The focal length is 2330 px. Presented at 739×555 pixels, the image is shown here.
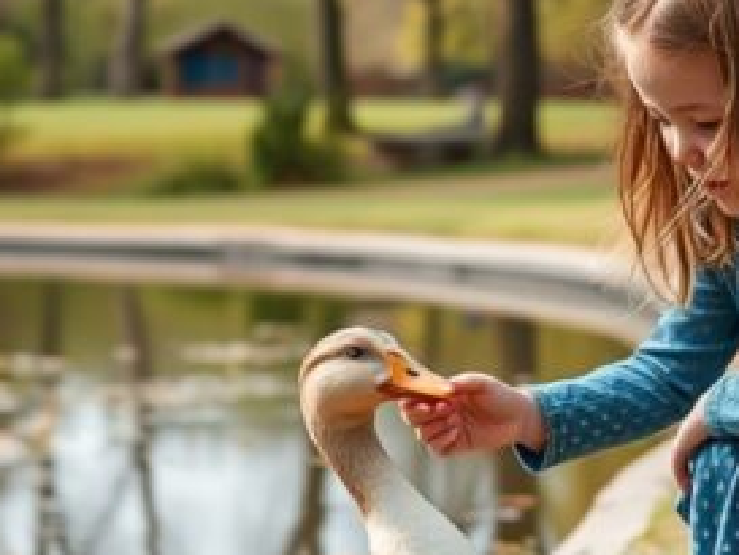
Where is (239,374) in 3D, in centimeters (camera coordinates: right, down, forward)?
(-68, 51, 1237)

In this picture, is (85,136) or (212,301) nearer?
(212,301)

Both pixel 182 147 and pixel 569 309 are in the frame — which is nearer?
pixel 569 309

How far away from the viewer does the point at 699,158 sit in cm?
352

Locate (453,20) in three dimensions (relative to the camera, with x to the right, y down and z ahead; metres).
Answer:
(2.40, -7.35, 66.70)

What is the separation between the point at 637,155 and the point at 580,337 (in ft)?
33.6

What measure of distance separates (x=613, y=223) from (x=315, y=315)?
37.7 ft

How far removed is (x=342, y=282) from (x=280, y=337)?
3879 millimetres

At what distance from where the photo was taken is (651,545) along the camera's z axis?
20.6 feet

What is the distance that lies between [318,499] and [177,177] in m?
22.3

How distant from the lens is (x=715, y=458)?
3515mm

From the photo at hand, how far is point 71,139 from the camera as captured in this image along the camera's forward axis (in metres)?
35.9

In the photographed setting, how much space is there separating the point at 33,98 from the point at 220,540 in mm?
49266

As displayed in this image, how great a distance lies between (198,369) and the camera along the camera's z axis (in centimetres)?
1262

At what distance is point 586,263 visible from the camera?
16215 mm

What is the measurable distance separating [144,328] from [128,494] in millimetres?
6226

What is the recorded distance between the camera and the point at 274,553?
751 centimetres

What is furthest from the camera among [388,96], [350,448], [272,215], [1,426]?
[388,96]

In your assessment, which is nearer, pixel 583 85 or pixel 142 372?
pixel 583 85

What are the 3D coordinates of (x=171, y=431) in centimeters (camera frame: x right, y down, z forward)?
(-86, 68, 1032)

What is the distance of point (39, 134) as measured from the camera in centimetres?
3683

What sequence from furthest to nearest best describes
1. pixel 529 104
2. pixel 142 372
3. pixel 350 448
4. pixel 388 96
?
pixel 388 96, pixel 529 104, pixel 142 372, pixel 350 448

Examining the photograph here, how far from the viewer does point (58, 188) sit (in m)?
31.9
